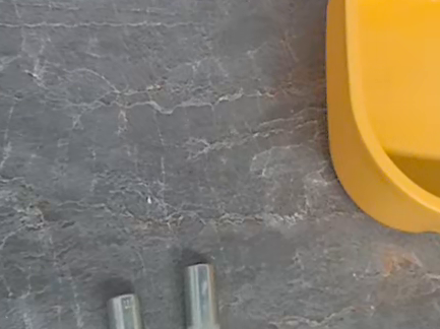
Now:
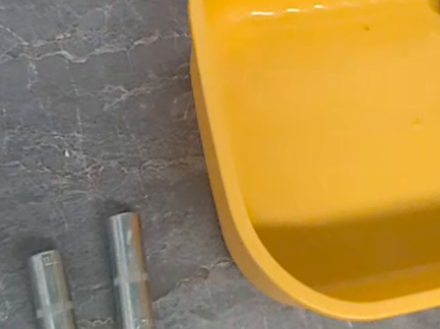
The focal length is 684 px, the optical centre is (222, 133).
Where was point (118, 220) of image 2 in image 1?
[194, 271]
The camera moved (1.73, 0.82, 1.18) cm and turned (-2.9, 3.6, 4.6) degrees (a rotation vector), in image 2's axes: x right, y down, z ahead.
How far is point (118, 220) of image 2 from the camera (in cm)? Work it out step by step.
In image 1: (194, 271)
Lens distortion: small, but non-square pixels can throw off triangulation
Estimated depth ≈ 28.9 cm
